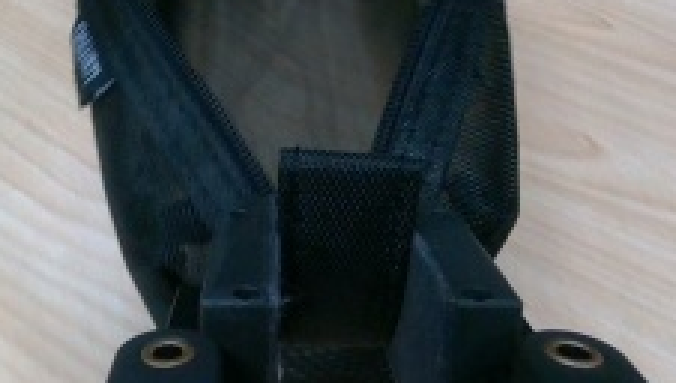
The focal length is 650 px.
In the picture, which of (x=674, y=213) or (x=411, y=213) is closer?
(x=411, y=213)

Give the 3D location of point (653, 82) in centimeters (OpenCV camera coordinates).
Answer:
(10.5, -3.6, 23.2)

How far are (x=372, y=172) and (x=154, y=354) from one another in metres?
0.037

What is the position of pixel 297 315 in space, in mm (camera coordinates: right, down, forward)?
(-6, 18, 94)

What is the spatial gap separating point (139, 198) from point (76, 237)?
72mm

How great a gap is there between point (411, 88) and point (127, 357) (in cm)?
6.6

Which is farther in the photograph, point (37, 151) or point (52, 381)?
point (37, 151)

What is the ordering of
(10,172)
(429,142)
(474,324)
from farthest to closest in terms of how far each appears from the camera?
(10,172) → (429,142) → (474,324)

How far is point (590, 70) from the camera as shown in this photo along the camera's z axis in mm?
234

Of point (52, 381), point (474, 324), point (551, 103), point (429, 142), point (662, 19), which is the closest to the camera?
point (474, 324)

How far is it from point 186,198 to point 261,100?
0.111 meters

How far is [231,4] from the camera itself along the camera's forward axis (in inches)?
9.59

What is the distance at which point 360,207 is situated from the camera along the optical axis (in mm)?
90

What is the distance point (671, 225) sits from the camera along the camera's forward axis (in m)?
0.192

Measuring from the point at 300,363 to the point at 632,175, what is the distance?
0.423 feet

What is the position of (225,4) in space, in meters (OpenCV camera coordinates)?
(-0.042, -0.070, 0.243)

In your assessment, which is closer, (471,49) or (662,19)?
(471,49)

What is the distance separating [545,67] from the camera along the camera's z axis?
23.3 cm

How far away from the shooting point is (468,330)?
0.249 ft

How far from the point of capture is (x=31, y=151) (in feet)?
0.631

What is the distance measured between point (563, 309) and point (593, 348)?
10.2 cm

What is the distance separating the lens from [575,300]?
6.85 inches

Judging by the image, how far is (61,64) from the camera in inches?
8.63
